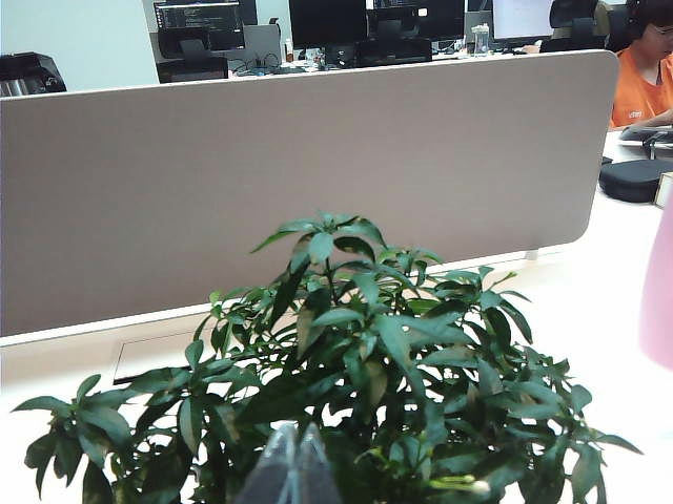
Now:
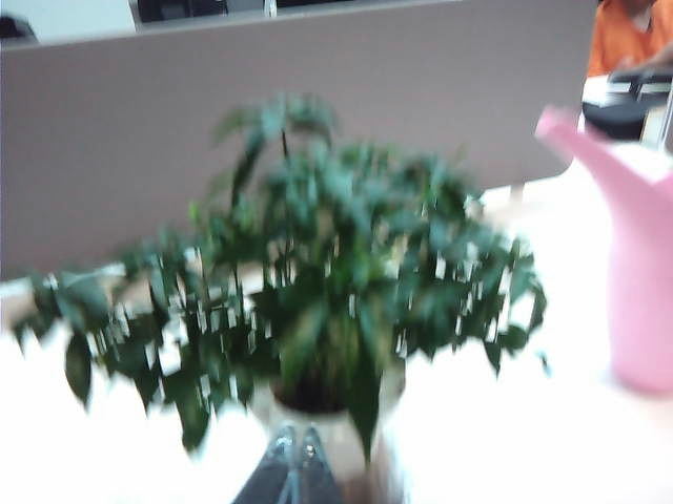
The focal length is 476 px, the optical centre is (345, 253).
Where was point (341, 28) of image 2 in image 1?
[363, 94]
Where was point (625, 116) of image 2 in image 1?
[639, 175]
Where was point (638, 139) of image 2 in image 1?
[653, 200]
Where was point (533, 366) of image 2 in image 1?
hidden
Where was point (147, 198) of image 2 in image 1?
[161, 252]
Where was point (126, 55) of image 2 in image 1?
[151, 114]
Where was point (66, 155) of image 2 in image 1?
[84, 209]
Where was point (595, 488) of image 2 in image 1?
out of view
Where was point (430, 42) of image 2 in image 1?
[451, 108]
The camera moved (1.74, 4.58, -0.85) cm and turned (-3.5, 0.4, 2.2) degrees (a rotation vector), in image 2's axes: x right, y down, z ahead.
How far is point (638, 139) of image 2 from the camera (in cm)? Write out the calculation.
Match in image 1: (653, 200)
Lens distortion: small
With the camera's turn undone = (653, 200) rotated by (3.5, -0.4, -2.2) degrees = (648, 159)
Parallax in y = 159 - 139 = 20 px
Pixels from centre = 159 - 253 = -94 px
Depth = (focal length · move down - pixels from centre · move ahead) / parallax = (476 · 4.58 - (-94) · (-0.85)) / 20 = (2180.08 - 79.9) / 20 = 2100.18 / 20 = 105.0 cm
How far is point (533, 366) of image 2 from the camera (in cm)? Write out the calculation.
Match in image 1: hidden, so can't triangulate
Depth ≈ 50.4 cm
